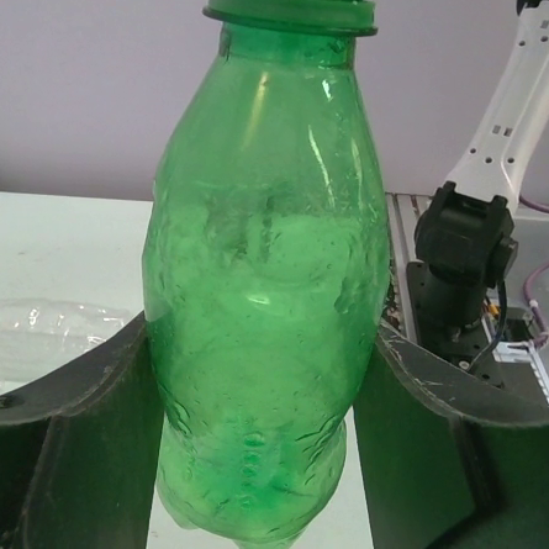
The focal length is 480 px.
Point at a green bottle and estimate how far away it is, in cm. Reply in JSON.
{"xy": [268, 252], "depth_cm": 9.2}
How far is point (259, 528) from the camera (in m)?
0.129
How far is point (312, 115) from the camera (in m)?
0.088
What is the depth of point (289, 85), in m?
0.087
